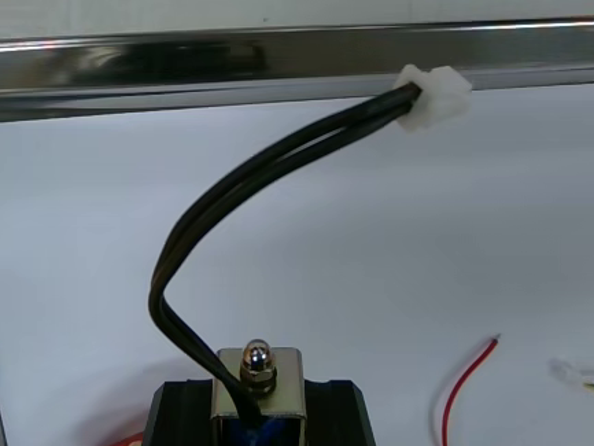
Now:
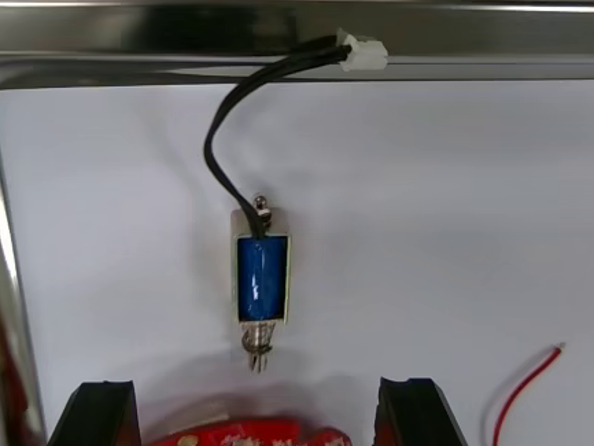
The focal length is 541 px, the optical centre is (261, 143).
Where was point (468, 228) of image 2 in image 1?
[389, 231]
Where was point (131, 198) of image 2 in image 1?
[72, 219]
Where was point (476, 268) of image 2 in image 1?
[402, 268]
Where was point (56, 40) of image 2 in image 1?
out of view
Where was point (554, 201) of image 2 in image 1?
[467, 201]
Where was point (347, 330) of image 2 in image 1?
[287, 333]
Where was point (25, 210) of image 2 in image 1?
out of view
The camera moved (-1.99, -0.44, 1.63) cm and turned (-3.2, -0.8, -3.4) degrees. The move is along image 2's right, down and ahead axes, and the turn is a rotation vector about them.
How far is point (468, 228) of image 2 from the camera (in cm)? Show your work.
Same point in image 1: (389, 231)
Lens distortion: small
With the camera's turn undone = (389, 231) rotated by (3.2, 0.8, 3.4) degrees = (391, 208)
Disparity in x = 391 - 468 = -77 px
Pixels from centre = 391 - 261 = 130 px
Depth = (focal length · move right - pixels from centre · move ahead) / disparity = (541 · (-1.99) - 130 · 1.63) / (-77) = (-1076.59 - 211.9) / (-77) = -1288.49 / (-77) = 16.7 cm
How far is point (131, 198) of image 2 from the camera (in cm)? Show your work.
Same point in image 1: (72, 219)
Lens distortion: small
With the camera's turn undone = (72, 219) rotated by (3.2, 0.8, 3.4) degrees = (78, 177)
Disparity in x = 78 - 131 = -53 px
Pixels from centre = 78 - 261 = -183 px
Depth = (focal length · move right - pixels from centre · move ahead) / disparity = (541 · (-1.99) - (-183) · 1.63) / (-53) = (-1076.59 - (-298.29)) / (-53) = -778.3 / (-53) = 14.7 cm
